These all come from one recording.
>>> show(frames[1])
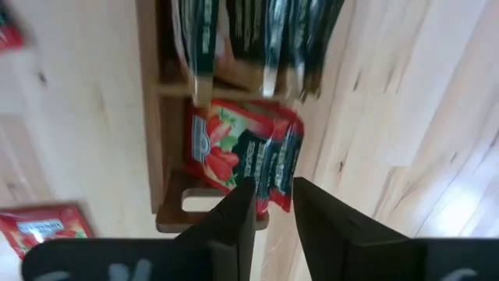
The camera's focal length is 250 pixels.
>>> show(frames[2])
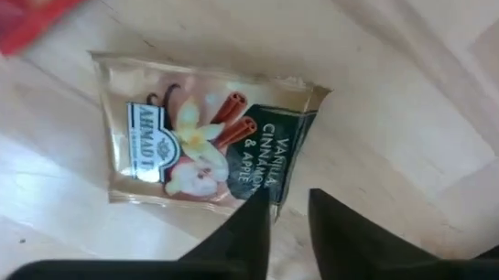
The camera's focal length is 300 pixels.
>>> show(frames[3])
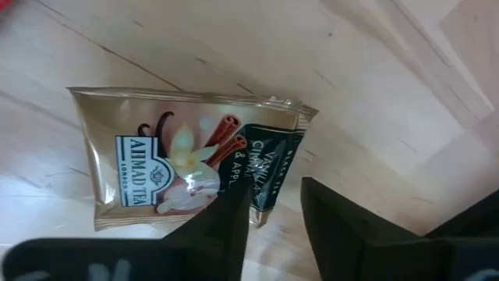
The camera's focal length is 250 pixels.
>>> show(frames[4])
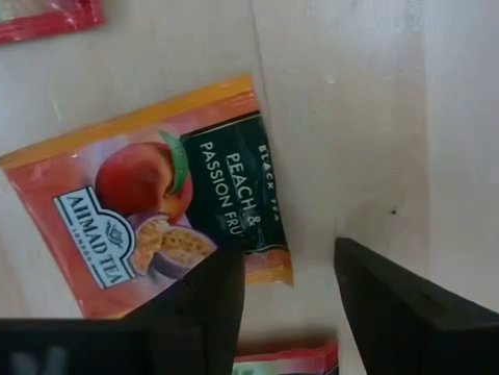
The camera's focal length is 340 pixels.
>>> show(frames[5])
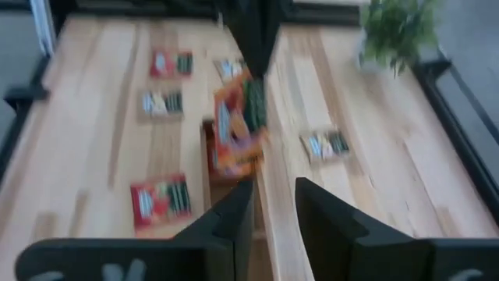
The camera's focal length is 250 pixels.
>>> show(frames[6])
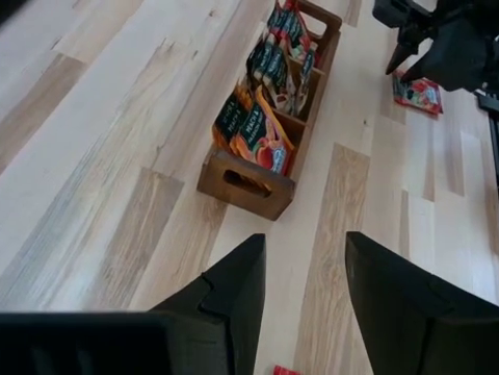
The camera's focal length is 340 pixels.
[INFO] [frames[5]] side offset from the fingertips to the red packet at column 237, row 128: Left: 2.0 cm
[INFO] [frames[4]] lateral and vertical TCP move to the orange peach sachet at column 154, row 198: Left: 4.3 cm / up: 1.7 cm
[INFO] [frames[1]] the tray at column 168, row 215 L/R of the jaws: Left
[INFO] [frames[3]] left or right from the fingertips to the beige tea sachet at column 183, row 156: Left
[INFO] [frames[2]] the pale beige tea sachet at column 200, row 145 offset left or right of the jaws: Left: 3.3 cm
